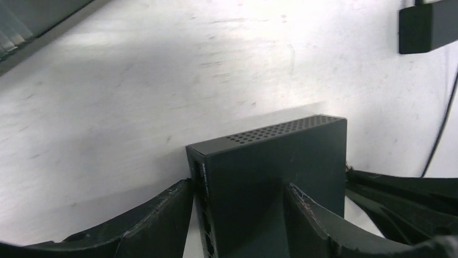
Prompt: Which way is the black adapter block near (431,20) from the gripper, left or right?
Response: right

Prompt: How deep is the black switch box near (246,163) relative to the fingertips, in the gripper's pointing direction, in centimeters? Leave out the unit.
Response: 0.6

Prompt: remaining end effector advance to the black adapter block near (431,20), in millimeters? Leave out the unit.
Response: 124

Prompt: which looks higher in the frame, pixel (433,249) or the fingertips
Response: The fingertips

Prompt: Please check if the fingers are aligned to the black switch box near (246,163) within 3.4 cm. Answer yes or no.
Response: Yes

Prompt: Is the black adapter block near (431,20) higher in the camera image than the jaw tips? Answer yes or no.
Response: Yes

